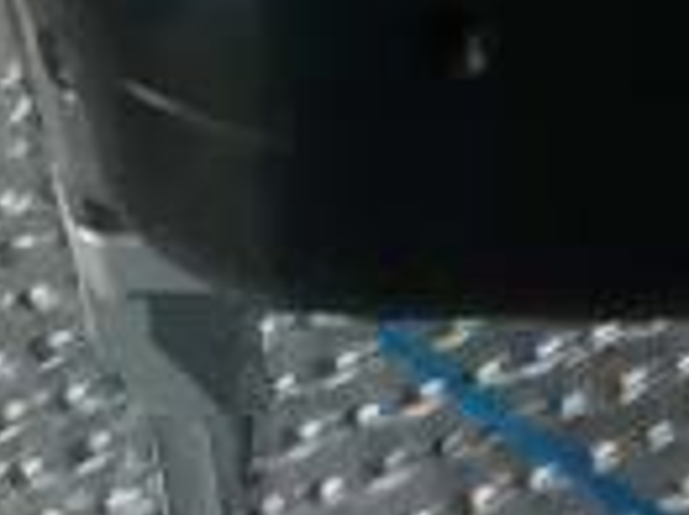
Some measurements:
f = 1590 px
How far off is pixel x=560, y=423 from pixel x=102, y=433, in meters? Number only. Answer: 0.098
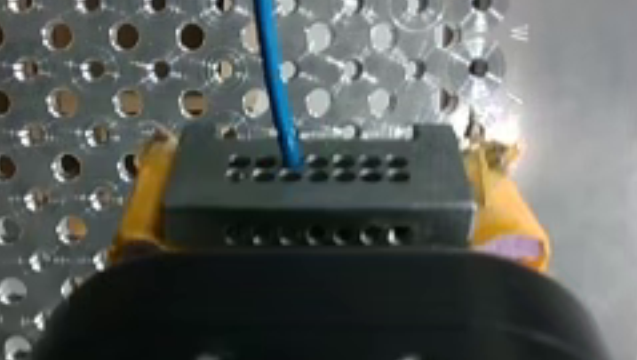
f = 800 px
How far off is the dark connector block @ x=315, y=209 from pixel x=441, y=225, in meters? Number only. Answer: 0.019
